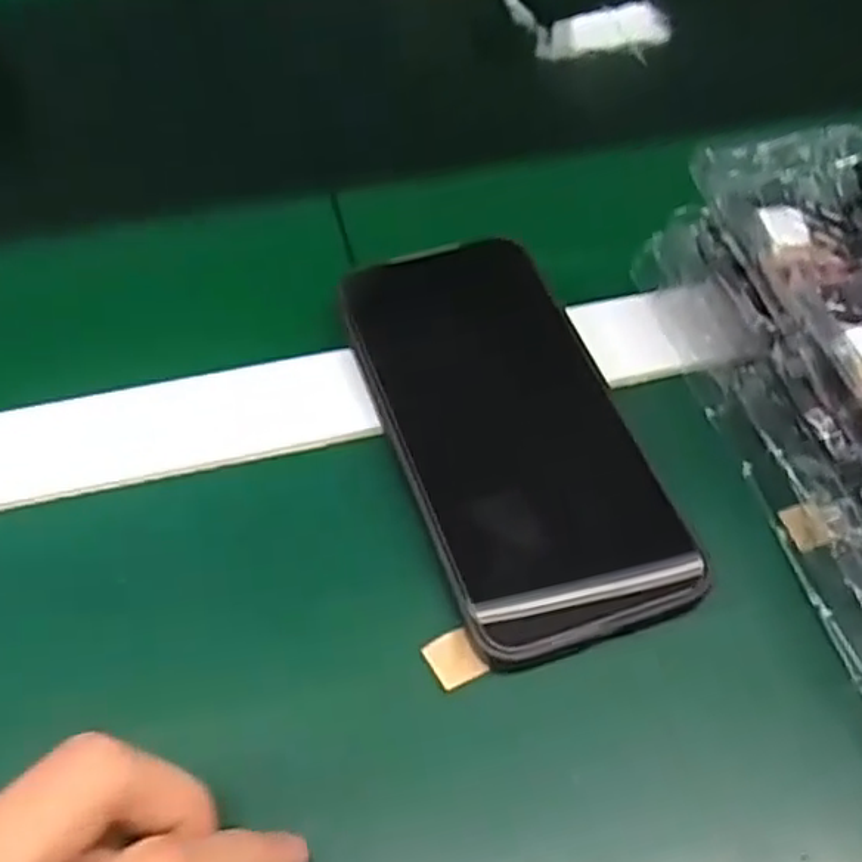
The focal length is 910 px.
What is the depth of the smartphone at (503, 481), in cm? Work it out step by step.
Opposite edges: (440, 249), (604, 638)
True size across the view ≈ 14.4 cm
Size in pixels = sqrt((604 - 440)^2 + (638 - 249)^2) = 422 px
Distance from the camera = focal length * true size / size in pixels = 910 * 14.4 / 422 = 31.1 cm
